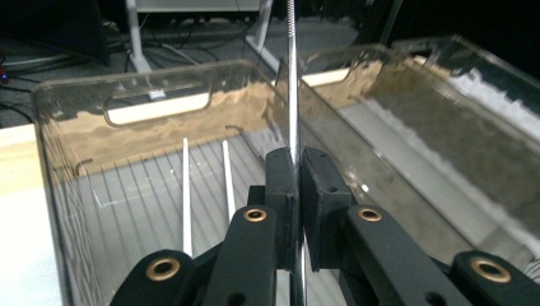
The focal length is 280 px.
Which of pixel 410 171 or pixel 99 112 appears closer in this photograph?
pixel 99 112

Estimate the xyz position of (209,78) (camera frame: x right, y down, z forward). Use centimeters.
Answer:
(-5.0, -6.2, 22.9)

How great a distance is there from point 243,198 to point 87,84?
0.139 metres

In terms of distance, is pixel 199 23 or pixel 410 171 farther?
pixel 199 23

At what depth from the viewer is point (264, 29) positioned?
5.600ft

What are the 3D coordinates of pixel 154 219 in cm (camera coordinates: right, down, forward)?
(-8.5, 4.9, 20.3)

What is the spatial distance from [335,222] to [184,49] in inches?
68.93

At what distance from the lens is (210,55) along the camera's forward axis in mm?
1639

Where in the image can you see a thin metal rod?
(293, 77)

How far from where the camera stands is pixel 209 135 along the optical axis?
0.882 feet

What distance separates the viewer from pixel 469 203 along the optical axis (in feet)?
0.944

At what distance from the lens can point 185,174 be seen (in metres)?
0.234

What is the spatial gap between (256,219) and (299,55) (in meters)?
0.237

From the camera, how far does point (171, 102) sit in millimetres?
243

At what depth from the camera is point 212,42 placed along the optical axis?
1.742 meters

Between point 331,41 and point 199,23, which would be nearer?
point 199,23

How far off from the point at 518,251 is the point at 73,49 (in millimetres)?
1524

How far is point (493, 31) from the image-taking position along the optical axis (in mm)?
988
